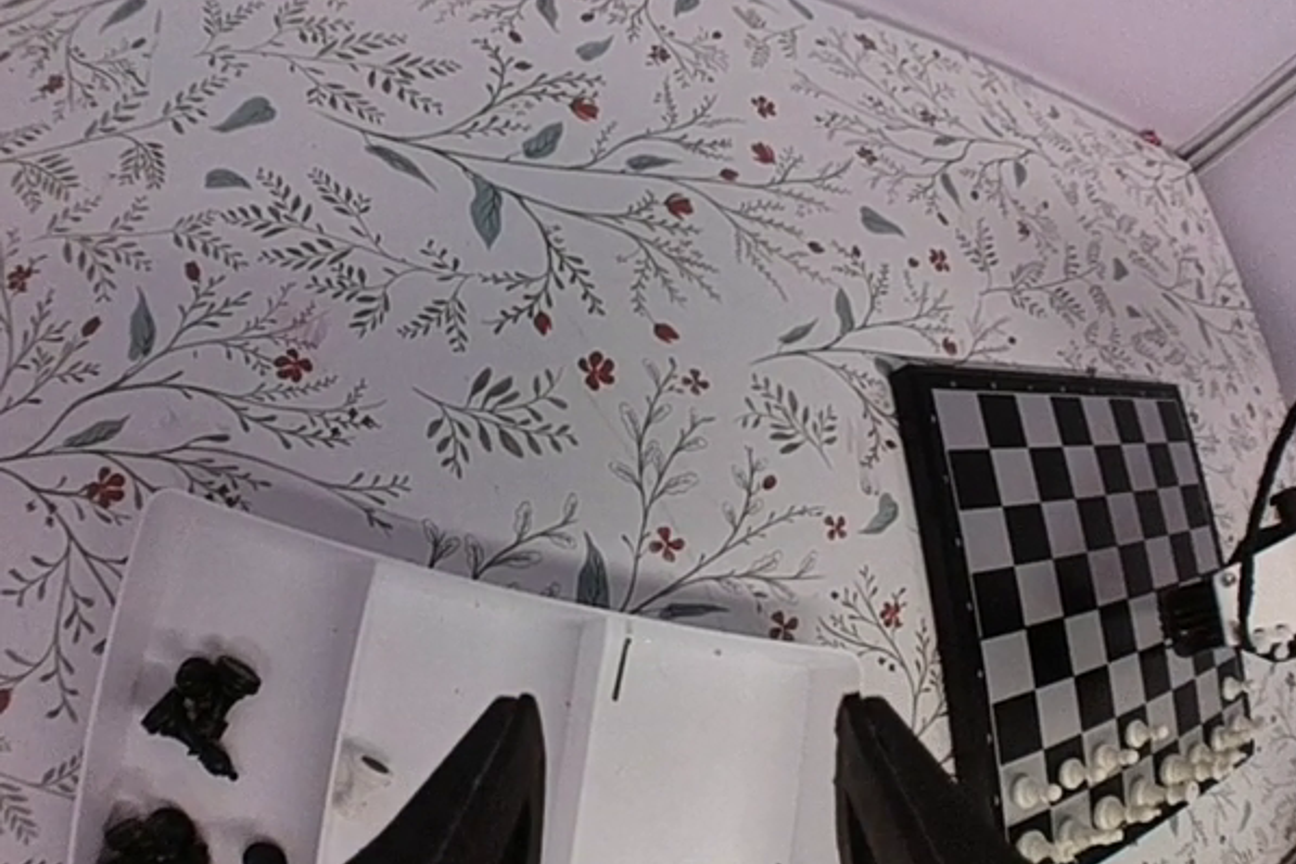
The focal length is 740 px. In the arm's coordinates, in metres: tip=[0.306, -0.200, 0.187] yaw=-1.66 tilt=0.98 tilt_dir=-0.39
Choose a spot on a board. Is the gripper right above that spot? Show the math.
Board: at (1058, 487)
Spot straight below the gripper: (493, 707)
Offset right in the picture ≈ 0.293 m
Offset up in the picture ≈ 0.107 m
Picture right, in the arm's axes = (cos(yaw), sin(yaw)) = (cos(-1.66), sin(-1.66)) = (-0.089, -0.996)
Picture up, in the arm's axes = (-sin(yaw), cos(yaw)) = (0.996, -0.089)
Move = offset right × picture right + offset up × picture up = 0.293 × (-0.089, -0.996) + 0.107 × (0.996, -0.089) = (0.080, -0.301) m
New position = tip + move = (0.306, -0.200) + (0.080, -0.301) = (0.386, -0.501) m
Length of the move = √(0.080² + (-0.301)²) = 0.311 m
Lined up (within 0.02 m)? 0.311 ≥ 0.02, so no
